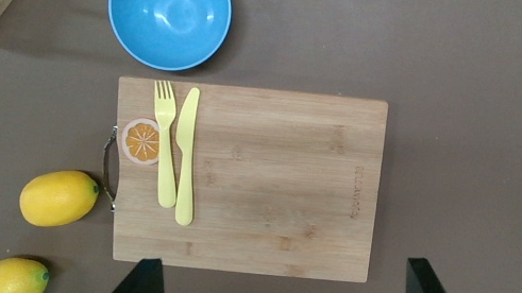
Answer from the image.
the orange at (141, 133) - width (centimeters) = 4.4
